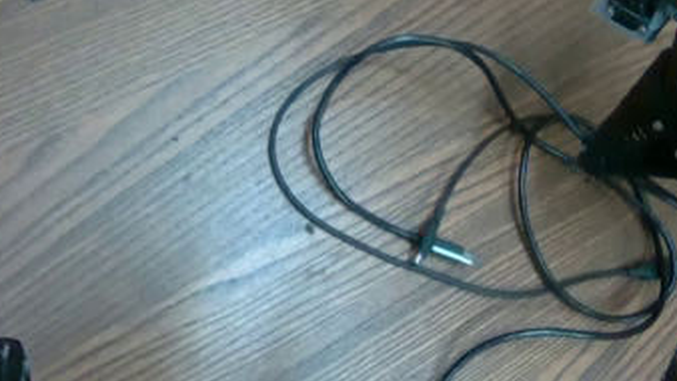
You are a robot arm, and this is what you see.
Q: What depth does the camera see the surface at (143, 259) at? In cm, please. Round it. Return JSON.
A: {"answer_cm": 39}
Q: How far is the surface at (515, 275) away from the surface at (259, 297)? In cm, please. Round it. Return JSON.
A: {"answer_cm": 17}
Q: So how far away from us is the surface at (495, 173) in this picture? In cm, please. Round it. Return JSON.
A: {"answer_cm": 45}
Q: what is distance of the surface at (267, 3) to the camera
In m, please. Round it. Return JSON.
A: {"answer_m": 0.44}
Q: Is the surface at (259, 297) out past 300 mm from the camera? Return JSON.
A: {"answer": true}
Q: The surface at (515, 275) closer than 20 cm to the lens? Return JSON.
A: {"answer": false}
